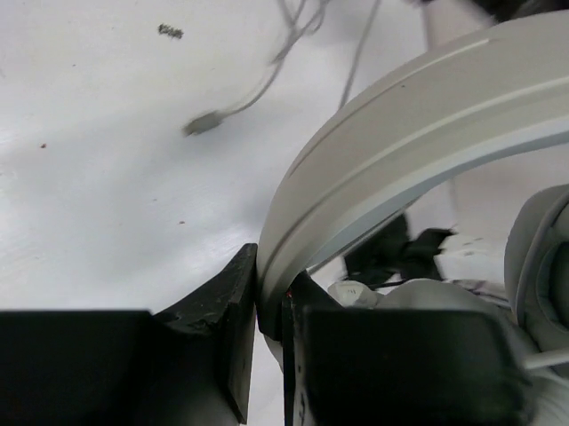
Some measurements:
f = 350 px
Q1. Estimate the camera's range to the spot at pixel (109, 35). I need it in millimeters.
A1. 364 mm.

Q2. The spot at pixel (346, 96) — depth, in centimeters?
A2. 59.3 cm.

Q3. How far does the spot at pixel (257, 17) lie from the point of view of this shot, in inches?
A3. 18.6 in.

